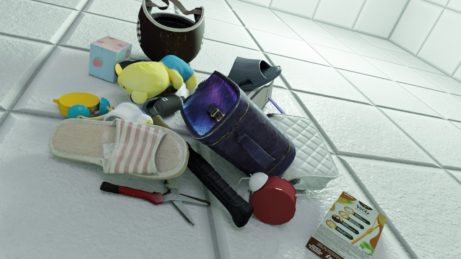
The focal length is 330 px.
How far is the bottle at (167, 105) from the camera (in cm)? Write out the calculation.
Edge pixels: (157, 112), (183, 96)
Real span parallel to the image plane ≈ 7.9 cm
Apparent span = √((183 − 157)² + (112 − 96)²) = 31 px
Distance from the camera = focal length × real span / apparent span = 330 × 7.9 / 31 = 84.1 cm
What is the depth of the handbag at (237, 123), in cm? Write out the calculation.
Edge pixels: (195, 89), (281, 175)
Real span parallel to the image plane ≈ 24.7 cm
Apparent span = √((281 − 195)² + (175 − 89)²) = 122 px
Distance from the camera = focal length × real span / apparent span = 330 × 24.7 / 122 = 66.8 cm
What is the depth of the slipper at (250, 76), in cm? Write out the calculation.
Edge pixels: (228, 74), (280, 74)
Real span parallel to the image plane ≈ 14.8 cm
Apparent span = 280 − 228 = 52 px
Distance from the camera = focal length × real span / apparent span = 330 × 14.8 / 52 = 93.9 cm
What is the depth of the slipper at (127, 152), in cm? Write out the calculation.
Edge pixels: (49, 138), (188, 157)
Real span parallel to the image plane ≈ 25.5 cm
Apparent span = √((188 − 49)² + (157 − 138)²) = 140 px
Distance from the camera = focal length × real span / apparent span = 330 × 25.5 / 140 = 60.1 cm
